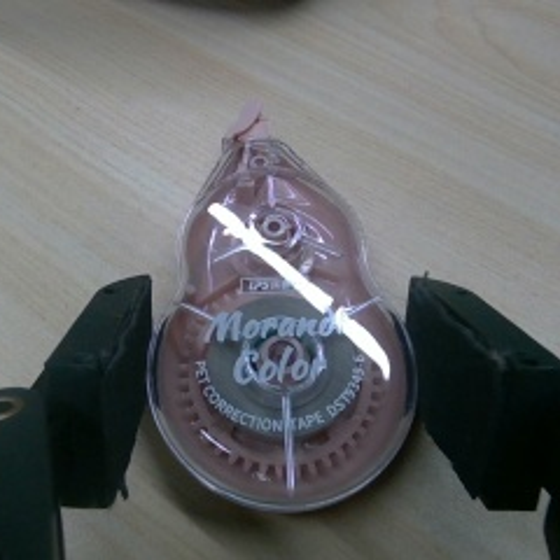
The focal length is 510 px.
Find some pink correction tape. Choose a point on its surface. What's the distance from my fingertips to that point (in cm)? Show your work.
Where the fingertips would meet: pixel (275, 309), depth ≈ 11.2 cm
Pink correction tape: pixel (281, 369), depth ≈ 7.9 cm
Ahead = object depth − fingertip depth = 7.9 − 11.2 = -3.3 cm
Right of the fingertips ≈ -0.2 cm
Down from the fingertips ≈ 0.8 cm
Straight-line distance = √(ahead² + right² + down²) = √((-3.3)² + (-0.2)² + 0.8²) = 3.4 cm
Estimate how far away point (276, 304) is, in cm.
8.4
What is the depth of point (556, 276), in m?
0.119
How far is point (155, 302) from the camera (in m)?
0.099
